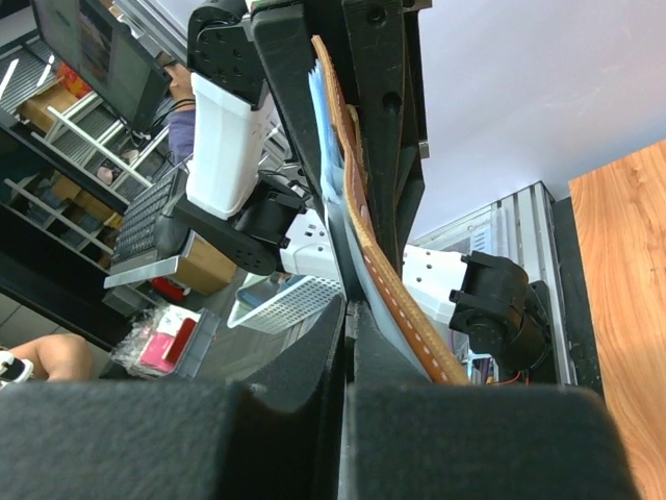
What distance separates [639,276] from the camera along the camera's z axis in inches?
18.56

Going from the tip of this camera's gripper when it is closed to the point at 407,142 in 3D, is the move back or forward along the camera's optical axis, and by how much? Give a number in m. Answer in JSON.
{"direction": "forward", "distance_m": 0.058}

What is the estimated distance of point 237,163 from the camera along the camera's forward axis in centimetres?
39.7

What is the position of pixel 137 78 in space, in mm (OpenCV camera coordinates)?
(-257, -227, 610)

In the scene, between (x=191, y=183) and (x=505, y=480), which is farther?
(x=191, y=183)

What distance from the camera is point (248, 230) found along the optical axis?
473 millimetres

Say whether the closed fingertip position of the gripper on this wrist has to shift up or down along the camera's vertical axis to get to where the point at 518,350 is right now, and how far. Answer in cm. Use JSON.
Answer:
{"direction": "down", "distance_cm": 8.8}

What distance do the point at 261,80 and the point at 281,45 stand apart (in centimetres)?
13.3

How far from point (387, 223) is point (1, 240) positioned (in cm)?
482.1

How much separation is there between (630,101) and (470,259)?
0.358 m

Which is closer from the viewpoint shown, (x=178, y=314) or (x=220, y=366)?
(x=220, y=366)

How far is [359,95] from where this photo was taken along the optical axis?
18.0cm

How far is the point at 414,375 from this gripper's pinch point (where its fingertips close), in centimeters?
6.9

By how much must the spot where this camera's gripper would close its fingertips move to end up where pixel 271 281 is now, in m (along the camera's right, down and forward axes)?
(-0.139, 0.051, 0.847)

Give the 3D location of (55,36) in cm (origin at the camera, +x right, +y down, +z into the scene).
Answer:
(-40.3, -31.1, 68.1)

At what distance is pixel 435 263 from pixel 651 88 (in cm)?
39.8

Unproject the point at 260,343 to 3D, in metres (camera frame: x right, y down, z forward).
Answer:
(-0.475, 0.622, 3.041)

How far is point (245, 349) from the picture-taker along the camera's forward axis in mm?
3145

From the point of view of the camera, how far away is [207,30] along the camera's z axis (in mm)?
281

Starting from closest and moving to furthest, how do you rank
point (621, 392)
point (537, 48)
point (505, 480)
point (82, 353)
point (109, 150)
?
point (505, 480) < point (621, 392) < point (537, 48) < point (82, 353) < point (109, 150)

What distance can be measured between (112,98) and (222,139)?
18.29 inches

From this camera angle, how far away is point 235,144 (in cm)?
37.6

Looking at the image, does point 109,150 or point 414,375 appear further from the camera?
point 109,150

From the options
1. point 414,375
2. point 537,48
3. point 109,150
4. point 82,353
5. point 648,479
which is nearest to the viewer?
point 414,375

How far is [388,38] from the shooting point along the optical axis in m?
0.170

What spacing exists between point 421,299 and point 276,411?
0.424 m

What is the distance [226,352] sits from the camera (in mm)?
3356
